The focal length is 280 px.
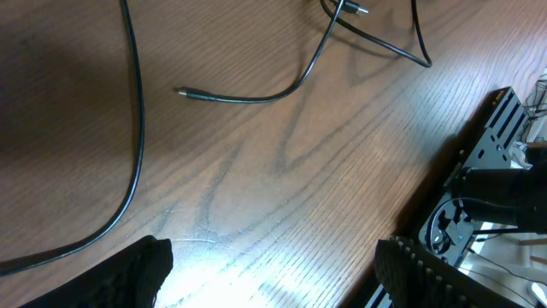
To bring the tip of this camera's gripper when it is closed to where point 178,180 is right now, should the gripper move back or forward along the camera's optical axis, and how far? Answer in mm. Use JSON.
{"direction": "forward", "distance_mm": 144}

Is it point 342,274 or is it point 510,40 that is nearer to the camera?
point 342,274

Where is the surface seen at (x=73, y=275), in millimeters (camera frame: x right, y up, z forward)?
(-151, -90, 205)

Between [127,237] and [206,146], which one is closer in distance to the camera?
[127,237]

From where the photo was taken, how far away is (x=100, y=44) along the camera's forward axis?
0.224 metres

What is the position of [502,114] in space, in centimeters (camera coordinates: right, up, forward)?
(33.3, 5.9, 40.3)

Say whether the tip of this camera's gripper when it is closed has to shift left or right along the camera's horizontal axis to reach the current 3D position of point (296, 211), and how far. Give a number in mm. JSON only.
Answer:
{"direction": "right", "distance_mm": 22}

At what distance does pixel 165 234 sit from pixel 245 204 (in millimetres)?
74

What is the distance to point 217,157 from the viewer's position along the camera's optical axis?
255 millimetres

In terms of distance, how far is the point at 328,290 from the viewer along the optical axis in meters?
0.290

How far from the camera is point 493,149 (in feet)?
1.243

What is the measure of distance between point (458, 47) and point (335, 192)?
0.307m

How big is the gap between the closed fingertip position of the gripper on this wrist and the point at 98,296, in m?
0.051

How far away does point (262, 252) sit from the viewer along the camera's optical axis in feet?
0.868

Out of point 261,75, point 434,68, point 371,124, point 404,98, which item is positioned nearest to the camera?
point 261,75

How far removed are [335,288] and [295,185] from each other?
0.120 metres

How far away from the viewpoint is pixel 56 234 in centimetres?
20.3

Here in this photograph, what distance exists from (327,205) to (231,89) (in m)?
0.156

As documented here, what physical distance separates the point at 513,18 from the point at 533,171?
365mm

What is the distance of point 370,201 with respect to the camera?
1.051 feet

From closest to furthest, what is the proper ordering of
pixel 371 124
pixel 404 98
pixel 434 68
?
pixel 371 124, pixel 404 98, pixel 434 68

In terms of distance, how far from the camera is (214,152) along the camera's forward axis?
0.833ft

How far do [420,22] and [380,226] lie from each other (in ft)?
0.927

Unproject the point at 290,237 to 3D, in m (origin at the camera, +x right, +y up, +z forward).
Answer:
(0.015, -0.083, 0.277)

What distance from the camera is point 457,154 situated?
1.260 ft

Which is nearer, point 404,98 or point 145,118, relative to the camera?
point 145,118

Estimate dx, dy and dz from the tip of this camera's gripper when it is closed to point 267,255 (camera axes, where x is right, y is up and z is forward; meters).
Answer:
(-0.007, -0.063, 0.171)
